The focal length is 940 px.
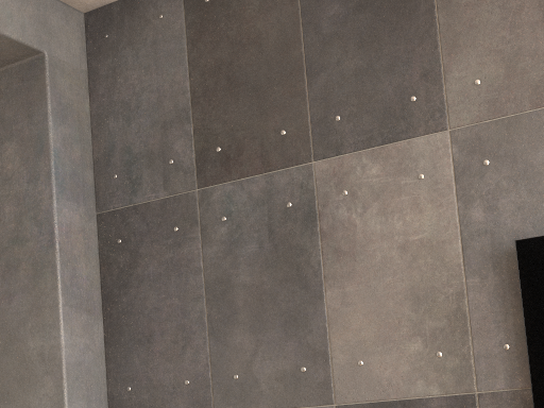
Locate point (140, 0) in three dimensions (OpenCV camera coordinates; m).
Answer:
(-0.63, -0.96, 4.60)

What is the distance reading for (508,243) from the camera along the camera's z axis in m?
3.55

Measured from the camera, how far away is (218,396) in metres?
4.03

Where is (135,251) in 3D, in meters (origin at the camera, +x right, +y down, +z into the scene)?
(-0.64, 0.22, 4.38)

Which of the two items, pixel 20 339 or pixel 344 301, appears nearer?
pixel 344 301

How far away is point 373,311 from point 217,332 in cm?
74

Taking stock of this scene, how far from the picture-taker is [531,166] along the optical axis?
3560 millimetres

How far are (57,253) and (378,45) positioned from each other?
65.5 inches

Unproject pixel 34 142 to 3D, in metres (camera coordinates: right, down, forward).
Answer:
(-1.11, -0.28, 4.39)

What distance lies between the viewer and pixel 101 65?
4656 mm

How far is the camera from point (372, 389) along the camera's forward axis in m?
3.70

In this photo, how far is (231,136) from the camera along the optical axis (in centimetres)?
422

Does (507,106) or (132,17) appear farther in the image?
(132,17)

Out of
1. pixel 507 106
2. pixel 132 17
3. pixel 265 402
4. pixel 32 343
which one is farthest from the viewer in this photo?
pixel 132 17

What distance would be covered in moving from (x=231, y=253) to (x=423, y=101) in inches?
40.7

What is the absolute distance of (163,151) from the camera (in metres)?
4.39

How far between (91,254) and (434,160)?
1.69 m

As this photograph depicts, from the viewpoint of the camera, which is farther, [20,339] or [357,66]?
[20,339]

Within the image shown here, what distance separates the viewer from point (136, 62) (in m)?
4.55

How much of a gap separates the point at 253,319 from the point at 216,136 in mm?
848

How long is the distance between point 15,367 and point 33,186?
2.76 feet

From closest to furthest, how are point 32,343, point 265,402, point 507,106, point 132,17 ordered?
point 507,106
point 265,402
point 32,343
point 132,17

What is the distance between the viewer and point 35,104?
442cm
